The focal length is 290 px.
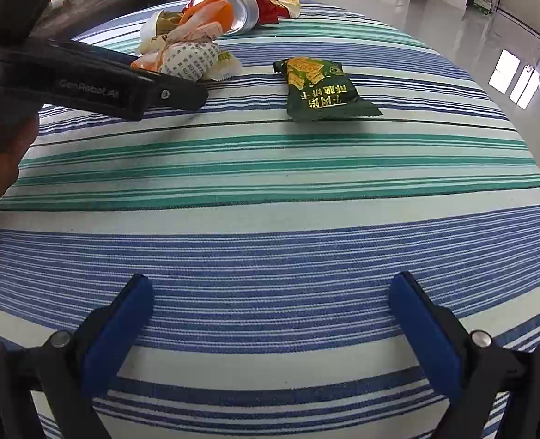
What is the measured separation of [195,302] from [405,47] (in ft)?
1.02

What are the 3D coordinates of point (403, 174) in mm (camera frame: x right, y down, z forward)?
(75, -24, 144)

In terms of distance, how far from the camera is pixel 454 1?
6.583ft

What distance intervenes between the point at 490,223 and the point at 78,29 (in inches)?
22.92

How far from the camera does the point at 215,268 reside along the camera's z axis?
11.8cm

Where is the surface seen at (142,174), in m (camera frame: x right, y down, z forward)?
(-0.071, -0.024, 0.146)

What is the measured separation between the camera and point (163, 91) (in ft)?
0.43

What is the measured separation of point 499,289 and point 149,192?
7.45 inches

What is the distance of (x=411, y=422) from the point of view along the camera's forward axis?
0.08 metres

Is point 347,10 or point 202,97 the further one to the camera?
point 347,10

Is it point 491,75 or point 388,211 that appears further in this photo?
point 491,75

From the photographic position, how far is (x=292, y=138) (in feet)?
0.52

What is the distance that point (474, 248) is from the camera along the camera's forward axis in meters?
0.12

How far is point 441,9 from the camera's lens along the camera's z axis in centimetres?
190.5

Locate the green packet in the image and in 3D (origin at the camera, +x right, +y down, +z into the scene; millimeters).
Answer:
(321, 89), at (32, -80, 161)

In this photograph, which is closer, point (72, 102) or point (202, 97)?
point (72, 102)

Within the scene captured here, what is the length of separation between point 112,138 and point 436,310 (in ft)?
0.65

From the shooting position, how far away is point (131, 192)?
13.9 cm
